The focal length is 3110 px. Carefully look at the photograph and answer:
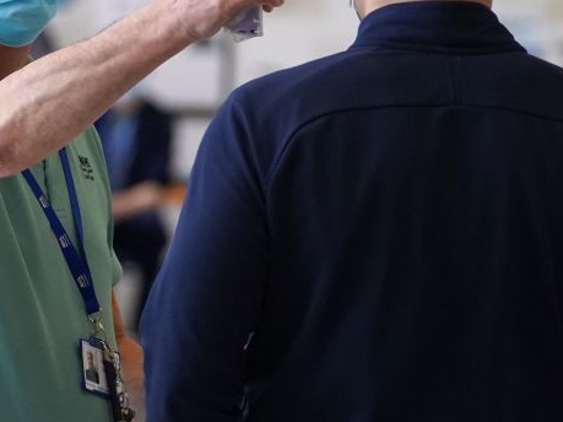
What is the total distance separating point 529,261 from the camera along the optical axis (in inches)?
109

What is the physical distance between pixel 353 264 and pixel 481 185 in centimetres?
13

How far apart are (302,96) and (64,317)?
2.88ft

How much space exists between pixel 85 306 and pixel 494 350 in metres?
0.99

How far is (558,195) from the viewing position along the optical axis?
2.78 meters

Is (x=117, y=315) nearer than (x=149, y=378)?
No

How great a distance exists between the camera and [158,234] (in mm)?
14410

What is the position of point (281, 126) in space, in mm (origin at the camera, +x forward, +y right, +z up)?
(2701, 0, 73)

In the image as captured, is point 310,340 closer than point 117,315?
Yes

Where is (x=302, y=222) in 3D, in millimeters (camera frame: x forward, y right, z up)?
(2713, 18, -10)

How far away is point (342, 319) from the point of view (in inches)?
107

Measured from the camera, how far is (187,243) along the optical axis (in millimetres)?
2795

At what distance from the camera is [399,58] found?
2.75 metres

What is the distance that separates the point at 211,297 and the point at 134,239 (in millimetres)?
11628

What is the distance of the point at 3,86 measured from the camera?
2.98 metres

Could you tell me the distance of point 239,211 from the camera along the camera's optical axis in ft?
8.91

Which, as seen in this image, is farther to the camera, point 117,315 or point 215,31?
point 117,315

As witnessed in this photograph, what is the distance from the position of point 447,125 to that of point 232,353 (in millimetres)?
285

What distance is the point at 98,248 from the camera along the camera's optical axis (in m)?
3.75

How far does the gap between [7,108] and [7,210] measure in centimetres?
50

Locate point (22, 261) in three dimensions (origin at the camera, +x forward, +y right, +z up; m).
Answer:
(3.39, -0.28, -0.06)
